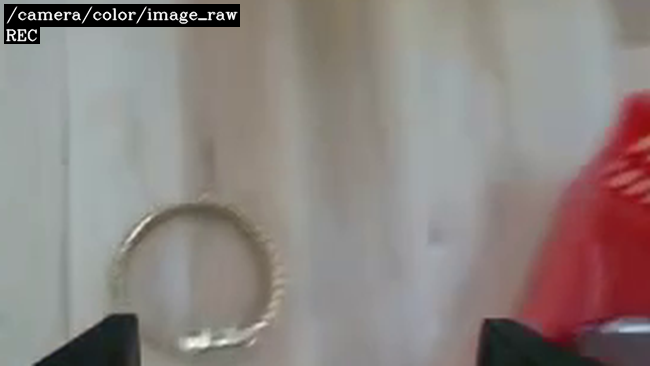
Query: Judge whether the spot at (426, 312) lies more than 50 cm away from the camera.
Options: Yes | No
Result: No
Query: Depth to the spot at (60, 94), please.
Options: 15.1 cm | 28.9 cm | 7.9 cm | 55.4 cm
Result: 28.9 cm
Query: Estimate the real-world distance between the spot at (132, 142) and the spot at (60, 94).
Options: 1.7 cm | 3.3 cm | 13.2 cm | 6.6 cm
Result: 3.3 cm
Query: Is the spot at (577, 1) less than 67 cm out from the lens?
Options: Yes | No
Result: Yes
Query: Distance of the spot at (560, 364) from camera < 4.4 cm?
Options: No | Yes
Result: No
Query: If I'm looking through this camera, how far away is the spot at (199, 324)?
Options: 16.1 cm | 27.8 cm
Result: 27.8 cm
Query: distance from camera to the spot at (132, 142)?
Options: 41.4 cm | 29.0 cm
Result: 29.0 cm
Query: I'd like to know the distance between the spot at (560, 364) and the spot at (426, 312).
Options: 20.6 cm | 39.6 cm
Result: 20.6 cm
